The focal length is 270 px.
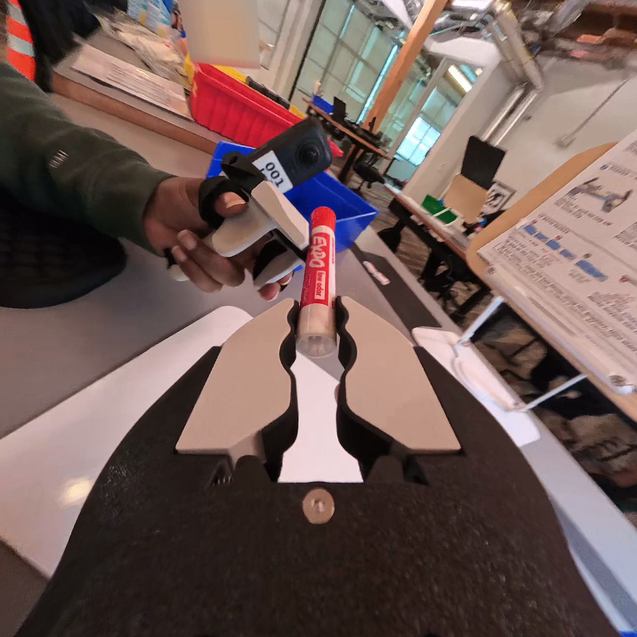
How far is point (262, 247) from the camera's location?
23.1 cm

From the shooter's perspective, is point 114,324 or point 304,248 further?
point 114,324

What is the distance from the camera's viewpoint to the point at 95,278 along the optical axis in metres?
0.245

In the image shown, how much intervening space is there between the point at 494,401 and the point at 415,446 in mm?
475

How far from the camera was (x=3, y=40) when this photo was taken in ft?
7.196

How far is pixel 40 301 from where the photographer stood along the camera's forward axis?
212mm

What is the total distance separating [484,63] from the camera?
388.8 centimetres

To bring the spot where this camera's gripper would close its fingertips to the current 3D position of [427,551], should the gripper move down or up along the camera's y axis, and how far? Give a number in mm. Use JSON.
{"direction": "down", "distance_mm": 47}

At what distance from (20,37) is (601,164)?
7.501ft

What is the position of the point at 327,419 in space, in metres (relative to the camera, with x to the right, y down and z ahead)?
(0.009, 0.102, 0.270)

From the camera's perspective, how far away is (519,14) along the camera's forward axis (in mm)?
3273

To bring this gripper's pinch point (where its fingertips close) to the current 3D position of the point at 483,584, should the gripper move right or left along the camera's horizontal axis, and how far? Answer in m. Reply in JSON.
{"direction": "right", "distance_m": 0.025}

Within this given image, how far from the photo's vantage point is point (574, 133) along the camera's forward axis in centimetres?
359.3

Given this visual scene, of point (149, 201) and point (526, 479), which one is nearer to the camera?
point (526, 479)

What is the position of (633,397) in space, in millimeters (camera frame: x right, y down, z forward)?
(340, 85, 288)

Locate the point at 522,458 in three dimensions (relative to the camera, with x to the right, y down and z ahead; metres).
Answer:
(0.046, 0.032, 0.061)

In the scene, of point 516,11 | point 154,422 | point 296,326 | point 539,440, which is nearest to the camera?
point 154,422

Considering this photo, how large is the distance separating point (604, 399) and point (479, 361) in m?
1.245

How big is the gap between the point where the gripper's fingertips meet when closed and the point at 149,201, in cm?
20.4

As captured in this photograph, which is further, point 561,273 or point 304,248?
point 561,273

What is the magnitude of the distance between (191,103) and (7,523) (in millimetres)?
882

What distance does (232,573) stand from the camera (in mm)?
42

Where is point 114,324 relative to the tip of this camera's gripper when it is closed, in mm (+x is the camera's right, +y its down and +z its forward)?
(-178, 13, 90)

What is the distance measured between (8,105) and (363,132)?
3516mm

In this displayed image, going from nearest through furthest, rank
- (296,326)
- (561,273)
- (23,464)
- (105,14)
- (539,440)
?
(296,326) < (23,464) < (561,273) < (539,440) < (105,14)

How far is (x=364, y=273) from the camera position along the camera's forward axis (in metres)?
0.581

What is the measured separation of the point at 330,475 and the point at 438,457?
20.0cm
